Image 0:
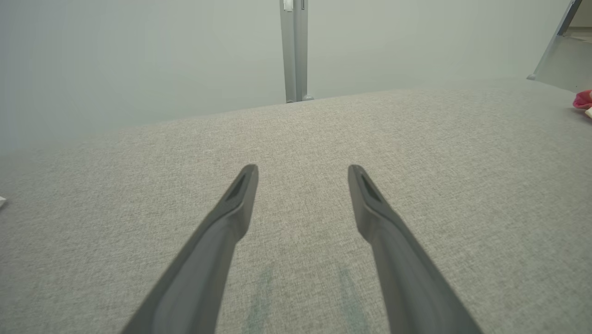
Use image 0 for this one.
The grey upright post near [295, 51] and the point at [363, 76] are 23.9 cm apart.
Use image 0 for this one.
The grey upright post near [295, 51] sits 60.6 cm from the camera.
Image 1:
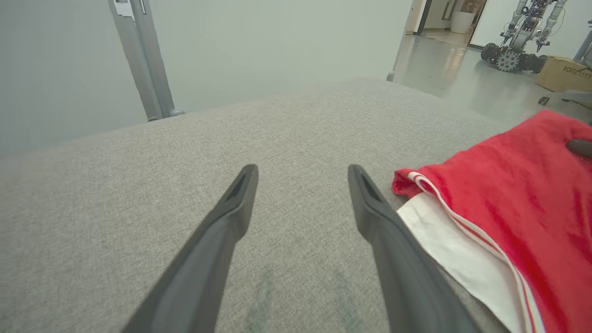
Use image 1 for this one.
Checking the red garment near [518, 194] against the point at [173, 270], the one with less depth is the point at [173, 270].
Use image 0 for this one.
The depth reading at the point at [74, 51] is 47.0 cm.
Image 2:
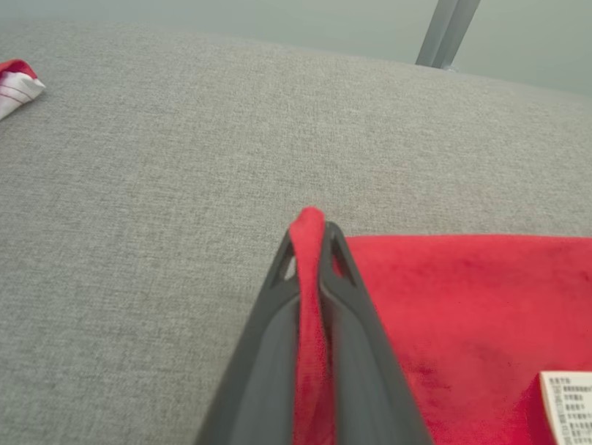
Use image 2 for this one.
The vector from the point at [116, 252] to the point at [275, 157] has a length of 9.3 cm.
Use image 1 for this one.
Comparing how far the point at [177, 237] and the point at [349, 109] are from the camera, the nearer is the point at [177, 237].
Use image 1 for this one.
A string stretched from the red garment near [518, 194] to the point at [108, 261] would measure 32.7 cm.
